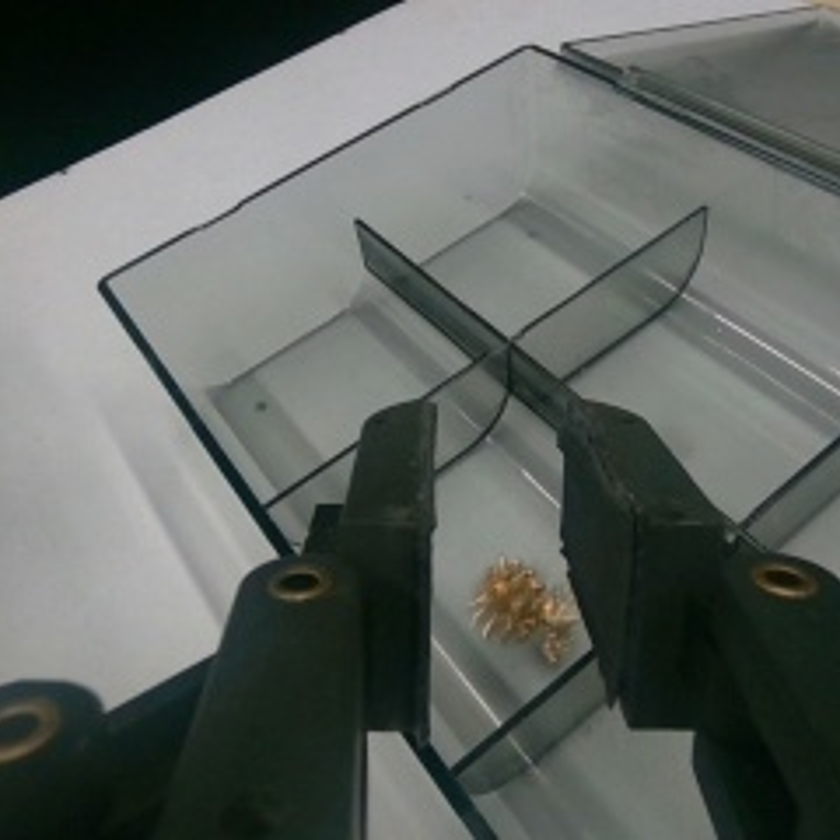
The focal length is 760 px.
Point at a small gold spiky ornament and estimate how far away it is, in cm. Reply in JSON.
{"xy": [526, 614], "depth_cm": 14.3}
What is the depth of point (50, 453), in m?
0.20
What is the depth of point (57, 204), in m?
0.27
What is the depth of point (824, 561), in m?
0.14
